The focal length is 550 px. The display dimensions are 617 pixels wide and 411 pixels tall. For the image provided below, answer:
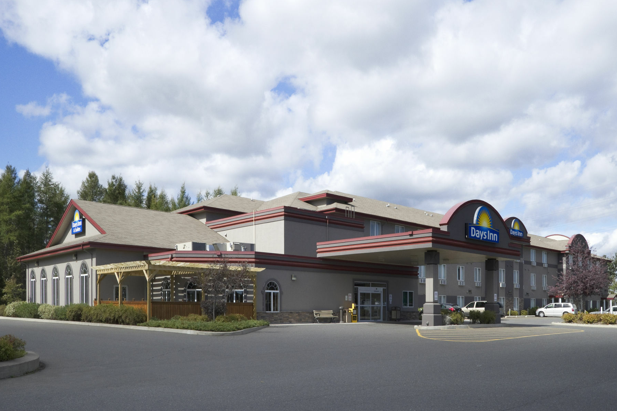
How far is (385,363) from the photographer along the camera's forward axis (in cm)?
1314

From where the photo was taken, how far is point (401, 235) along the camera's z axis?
94.4 feet

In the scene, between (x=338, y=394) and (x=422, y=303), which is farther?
(x=422, y=303)

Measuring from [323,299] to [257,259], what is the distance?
229 inches

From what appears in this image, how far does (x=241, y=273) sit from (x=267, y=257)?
5.36m

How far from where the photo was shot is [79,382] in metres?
10.5

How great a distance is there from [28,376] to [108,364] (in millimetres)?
1979

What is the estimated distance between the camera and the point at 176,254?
31197mm

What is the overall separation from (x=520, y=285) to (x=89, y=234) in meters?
45.2

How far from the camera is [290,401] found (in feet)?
28.0

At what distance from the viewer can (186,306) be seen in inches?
1054

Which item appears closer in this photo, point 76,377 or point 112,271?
point 76,377

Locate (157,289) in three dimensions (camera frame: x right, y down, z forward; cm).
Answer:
(-911, 510, 3305)

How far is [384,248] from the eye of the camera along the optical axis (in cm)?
2956

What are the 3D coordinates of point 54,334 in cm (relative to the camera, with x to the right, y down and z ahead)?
(-948, 481, 2039)

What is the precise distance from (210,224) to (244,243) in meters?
7.19

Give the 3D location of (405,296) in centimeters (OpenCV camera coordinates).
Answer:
(708, 664, 3986)

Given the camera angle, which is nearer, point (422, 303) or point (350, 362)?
point (350, 362)

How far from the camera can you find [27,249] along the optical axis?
54535 millimetres

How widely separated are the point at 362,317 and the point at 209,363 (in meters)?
24.4

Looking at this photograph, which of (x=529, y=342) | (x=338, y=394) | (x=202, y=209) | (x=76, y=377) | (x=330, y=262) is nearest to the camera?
(x=338, y=394)

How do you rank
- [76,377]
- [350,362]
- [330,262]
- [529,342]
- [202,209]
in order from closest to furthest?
[76,377]
[350,362]
[529,342]
[330,262]
[202,209]

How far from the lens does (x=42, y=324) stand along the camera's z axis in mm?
26769
